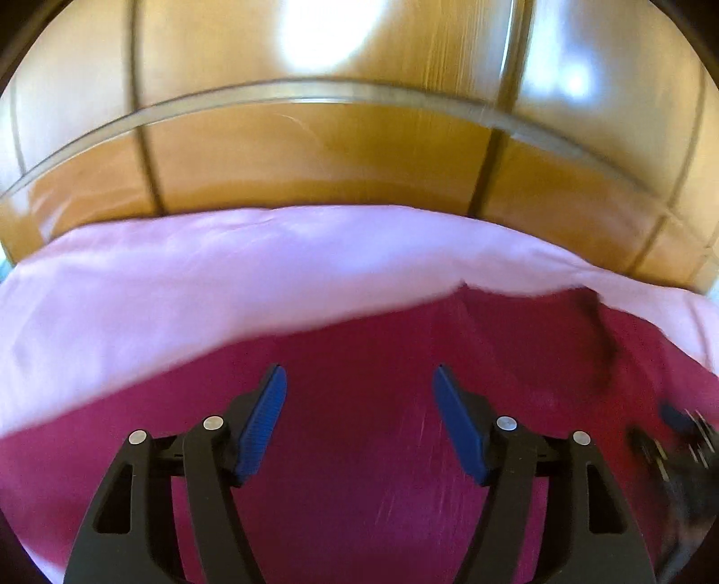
the pink sheet located at (189, 288) ↔ the wood panels located at (342, 153) distance ... 188 millimetres
more distant: the wood panels located at (342, 153) or the pink sheet located at (189, 288) ... the wood panels
extra camera distance the spot at (429, 223) compared to the spot at (294, 256) ... 37 millimetres
viewer distance to the spot at (486, 306) ... 196 millimetres
the spot at (414, 125) depth ... 227 millimetres
line length the spot at (551, 122) to the spot at (486, 306) ... 225 millimetres
